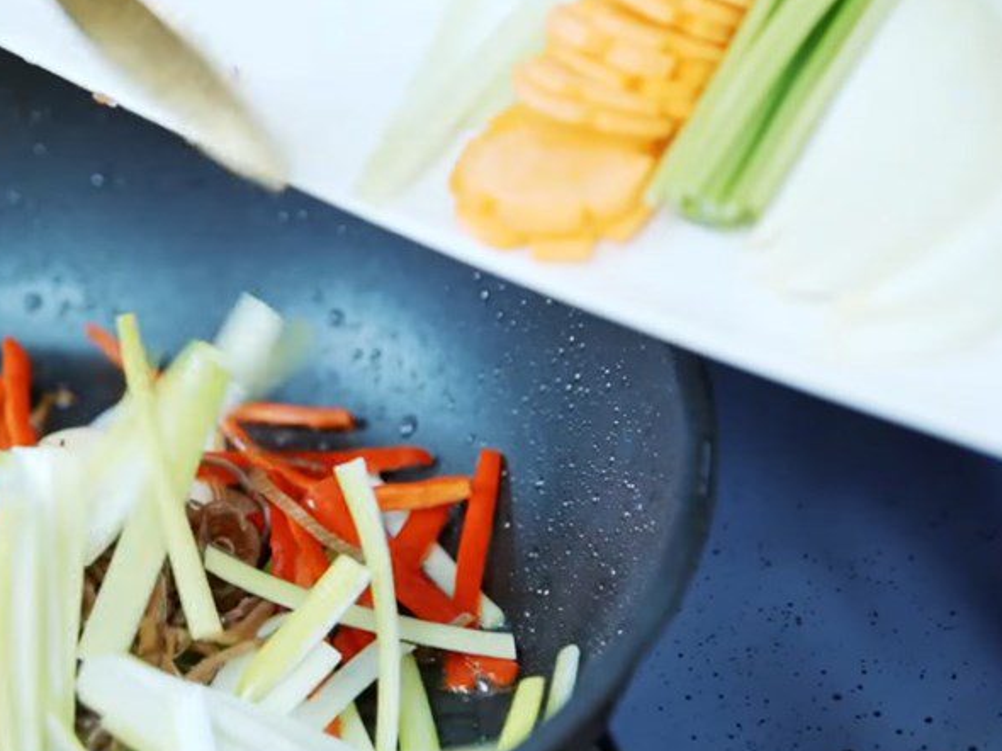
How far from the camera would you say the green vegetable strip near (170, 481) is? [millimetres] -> Approx. 606mm.
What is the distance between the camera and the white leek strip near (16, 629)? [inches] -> Approx. 22.8in.
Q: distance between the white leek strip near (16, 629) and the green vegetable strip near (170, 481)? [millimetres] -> Approx. 47mm.
